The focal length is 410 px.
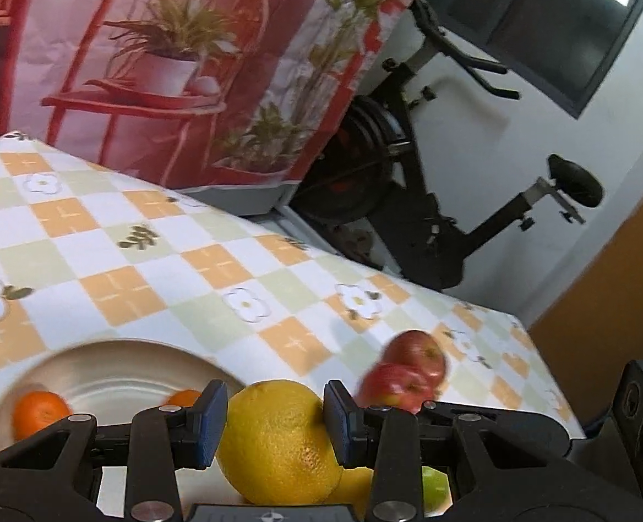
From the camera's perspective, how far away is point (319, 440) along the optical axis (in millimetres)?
146

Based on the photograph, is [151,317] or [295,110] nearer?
[151,317]

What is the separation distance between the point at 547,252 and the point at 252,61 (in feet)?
3.963

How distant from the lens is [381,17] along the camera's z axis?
3.533 ft

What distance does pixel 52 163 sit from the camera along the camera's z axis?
1.248 feet

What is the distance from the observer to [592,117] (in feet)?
3.913

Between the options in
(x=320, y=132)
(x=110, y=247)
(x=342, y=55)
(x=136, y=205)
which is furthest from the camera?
(x=320, y=132)

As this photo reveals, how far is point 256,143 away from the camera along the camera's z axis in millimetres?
1111

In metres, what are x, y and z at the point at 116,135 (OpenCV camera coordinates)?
(-0.404, -0.263, 0.731)

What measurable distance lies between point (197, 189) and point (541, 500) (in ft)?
3.612

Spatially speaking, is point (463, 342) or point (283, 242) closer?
point (283, 242)

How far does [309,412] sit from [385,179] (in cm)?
130.0

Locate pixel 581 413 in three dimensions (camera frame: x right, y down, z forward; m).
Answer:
(0.694, 0.375, 0.866)

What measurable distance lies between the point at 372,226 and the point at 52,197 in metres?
1.246

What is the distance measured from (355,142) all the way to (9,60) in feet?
3.678

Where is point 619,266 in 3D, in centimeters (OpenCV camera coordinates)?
(71.2, -0.4, 79.1)

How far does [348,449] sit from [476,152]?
60.82 inches

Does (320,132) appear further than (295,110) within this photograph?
Yes

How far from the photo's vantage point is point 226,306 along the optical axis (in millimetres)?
354

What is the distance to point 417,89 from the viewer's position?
4.267 ft

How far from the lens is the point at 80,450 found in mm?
69

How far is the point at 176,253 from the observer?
374 mm

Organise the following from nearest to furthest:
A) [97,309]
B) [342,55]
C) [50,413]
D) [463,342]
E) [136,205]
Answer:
[50,413], [97,309], [136,205], [463,342], [342,55]
